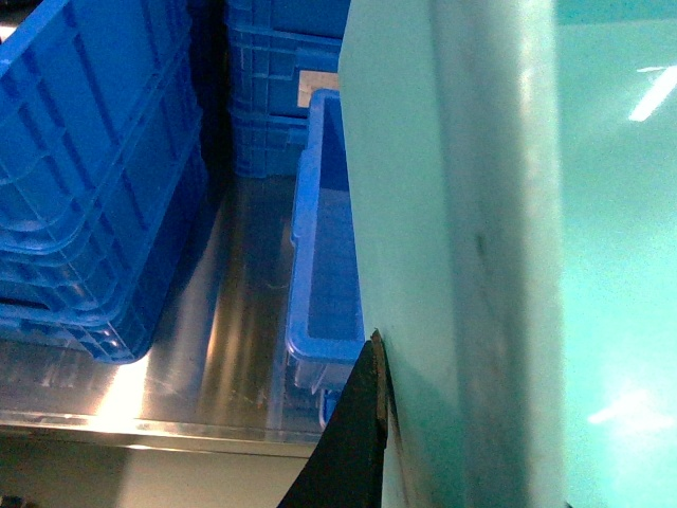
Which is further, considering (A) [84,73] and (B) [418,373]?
(A) [84,73]

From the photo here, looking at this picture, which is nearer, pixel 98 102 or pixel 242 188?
pixel 98 102

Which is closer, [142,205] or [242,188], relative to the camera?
[142,205]

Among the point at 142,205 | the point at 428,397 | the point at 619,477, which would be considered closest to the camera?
the point at 428,397

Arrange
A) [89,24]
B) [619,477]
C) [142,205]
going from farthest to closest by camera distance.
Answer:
[142,205] > [89,24] > [619,477]

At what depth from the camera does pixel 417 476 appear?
0.078 meters

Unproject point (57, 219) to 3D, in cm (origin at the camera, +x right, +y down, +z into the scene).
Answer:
(-26.3, -4.1, 38.9)

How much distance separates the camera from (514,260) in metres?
0.045

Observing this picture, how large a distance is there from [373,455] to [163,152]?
609 mm

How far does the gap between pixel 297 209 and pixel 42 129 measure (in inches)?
9.73

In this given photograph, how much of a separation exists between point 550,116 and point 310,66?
66.8cm

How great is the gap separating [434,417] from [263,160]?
0.815 metres

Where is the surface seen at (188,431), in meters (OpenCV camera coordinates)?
(-0.223, 0.236, 0.602)

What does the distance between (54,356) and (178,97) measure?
42.4 cm

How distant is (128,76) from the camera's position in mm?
463

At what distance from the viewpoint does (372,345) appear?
98mm

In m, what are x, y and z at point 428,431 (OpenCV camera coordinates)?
(0.013, 0.028, 0.071)

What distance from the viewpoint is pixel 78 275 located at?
1.467ft

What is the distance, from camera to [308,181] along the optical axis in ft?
1.690

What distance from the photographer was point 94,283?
476 millimetres

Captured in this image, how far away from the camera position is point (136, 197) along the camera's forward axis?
0.537 m

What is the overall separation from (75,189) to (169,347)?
12.50 inches

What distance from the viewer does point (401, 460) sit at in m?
0.085
